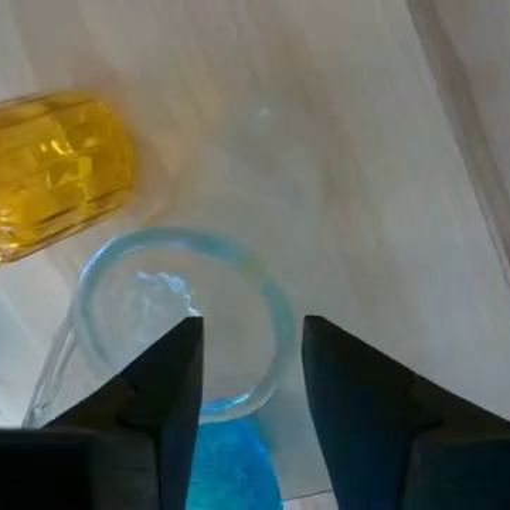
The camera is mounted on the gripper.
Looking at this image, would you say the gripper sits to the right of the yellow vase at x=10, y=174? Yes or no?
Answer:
yes
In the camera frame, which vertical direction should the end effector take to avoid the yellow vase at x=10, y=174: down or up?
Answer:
down
